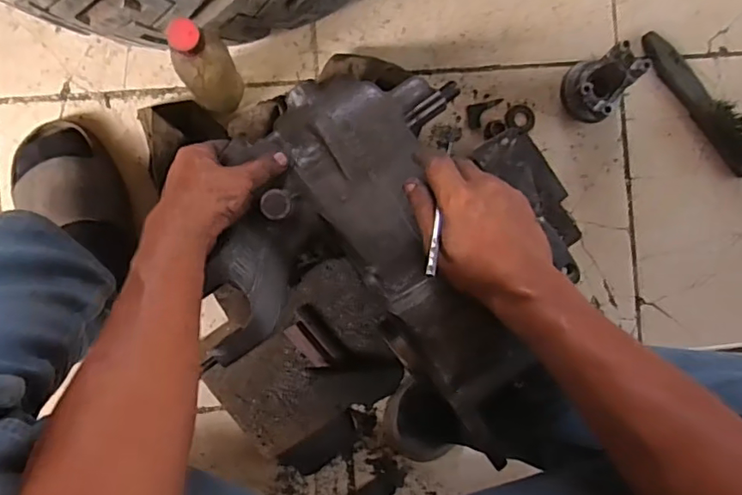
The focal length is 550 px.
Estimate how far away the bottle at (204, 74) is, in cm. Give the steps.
Edges: (171, 20), (235, 111)
Actual size ≈ 11.8 cm
Apparent size = sqrt((235 - 171)^2 + (111 - 20)^2) = 111 px
Distance from the camera = focal length * actual size / apparent size = 550 * 11.8 / 111 = 58.5 cm
